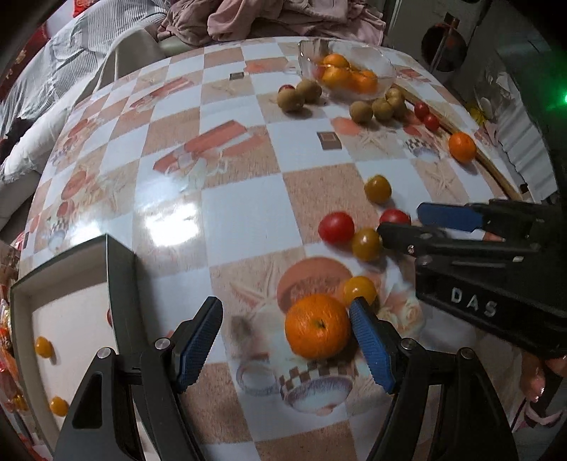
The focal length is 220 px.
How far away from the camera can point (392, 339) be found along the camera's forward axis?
77 millimetres

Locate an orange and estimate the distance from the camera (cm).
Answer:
(317, 331), 10.4 cm

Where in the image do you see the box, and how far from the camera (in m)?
(120,284), 0.110 m

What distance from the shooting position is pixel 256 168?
17.1 cm

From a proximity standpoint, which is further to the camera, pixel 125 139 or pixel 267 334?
pixel 125 139

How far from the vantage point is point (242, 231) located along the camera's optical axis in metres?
0.152

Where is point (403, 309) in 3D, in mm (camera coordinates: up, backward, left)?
(-48, -135, -84)

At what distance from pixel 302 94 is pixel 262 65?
13.4 centimetres

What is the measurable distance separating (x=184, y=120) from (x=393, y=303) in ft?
0.867

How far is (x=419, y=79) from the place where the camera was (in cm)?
26.7

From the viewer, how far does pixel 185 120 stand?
195 mm

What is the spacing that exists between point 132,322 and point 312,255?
131 mm

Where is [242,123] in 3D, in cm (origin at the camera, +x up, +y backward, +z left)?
(11.8, -19.2, 4.3)

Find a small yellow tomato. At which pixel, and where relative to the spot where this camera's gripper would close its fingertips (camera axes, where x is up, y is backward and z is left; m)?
(359, 289), offset (0.006, 0.004, -0.046)

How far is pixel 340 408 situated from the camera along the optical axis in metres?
0.110

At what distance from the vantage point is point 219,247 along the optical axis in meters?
0.147

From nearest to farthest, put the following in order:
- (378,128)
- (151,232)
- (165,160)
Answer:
1. (151,232)
2. (165,160)
3. (378,128)

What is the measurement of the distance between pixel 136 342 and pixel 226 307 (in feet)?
0.221

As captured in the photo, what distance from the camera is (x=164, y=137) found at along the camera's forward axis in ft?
0.609

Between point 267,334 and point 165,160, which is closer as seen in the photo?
point 267,334
